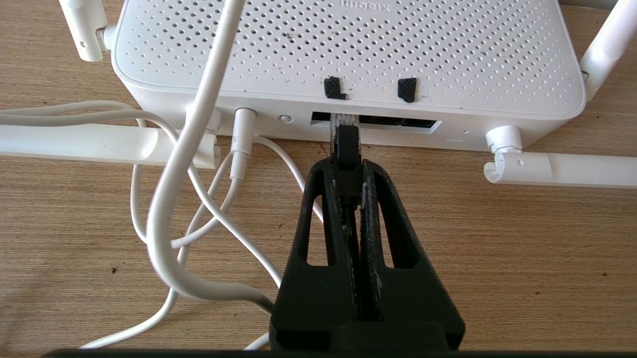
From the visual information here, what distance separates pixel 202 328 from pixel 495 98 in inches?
6.20

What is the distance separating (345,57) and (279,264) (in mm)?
95

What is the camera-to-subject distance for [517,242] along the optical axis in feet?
0.502

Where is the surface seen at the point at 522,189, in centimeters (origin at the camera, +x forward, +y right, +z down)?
(16.4, 10.7, 0.3)

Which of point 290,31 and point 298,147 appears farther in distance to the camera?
point 298,147

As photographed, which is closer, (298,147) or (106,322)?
(106,322)

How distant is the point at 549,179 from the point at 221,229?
0.147m

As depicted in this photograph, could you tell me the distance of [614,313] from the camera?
0.471 ft

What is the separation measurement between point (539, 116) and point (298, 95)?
4.18 inches

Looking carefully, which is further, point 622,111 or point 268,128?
point 622,111

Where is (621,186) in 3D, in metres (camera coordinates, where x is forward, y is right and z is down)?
(0.142, 0.139, 0.001)

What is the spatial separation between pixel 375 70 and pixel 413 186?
0.059 meters

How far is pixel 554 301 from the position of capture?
144 millimetres

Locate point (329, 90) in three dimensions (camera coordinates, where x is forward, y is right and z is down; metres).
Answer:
(0.132, 0.006, -0.039)

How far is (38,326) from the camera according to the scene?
12.3cm

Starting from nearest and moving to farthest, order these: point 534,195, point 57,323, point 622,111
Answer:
point 57,323 < point 534,195 < point 622,111

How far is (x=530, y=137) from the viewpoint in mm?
156

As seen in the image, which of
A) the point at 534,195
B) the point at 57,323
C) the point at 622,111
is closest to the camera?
the point at 57,323

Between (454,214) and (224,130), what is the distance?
4.75 inches

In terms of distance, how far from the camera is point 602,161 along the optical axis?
143 millimetres

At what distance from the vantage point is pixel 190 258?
137 millimetres

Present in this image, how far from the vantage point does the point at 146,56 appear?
0.431ft

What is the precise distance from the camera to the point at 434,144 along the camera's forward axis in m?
0.163
